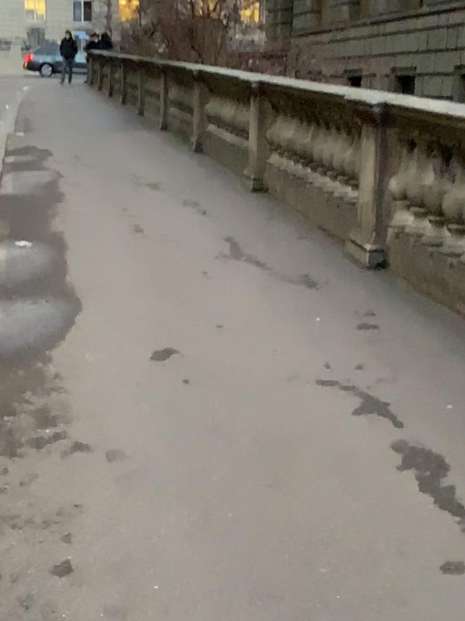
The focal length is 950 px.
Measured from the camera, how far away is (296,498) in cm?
320

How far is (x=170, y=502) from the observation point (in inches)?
124

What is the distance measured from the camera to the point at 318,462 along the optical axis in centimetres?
346

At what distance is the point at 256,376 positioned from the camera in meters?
4.25

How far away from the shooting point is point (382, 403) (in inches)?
156

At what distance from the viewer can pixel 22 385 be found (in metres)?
4.13

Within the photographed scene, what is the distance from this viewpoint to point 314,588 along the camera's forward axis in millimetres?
2692

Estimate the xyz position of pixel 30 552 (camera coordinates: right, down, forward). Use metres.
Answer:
(-0.60, 0.72, 2.83)

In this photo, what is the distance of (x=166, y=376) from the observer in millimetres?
4247

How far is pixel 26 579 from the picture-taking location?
8.84 ft
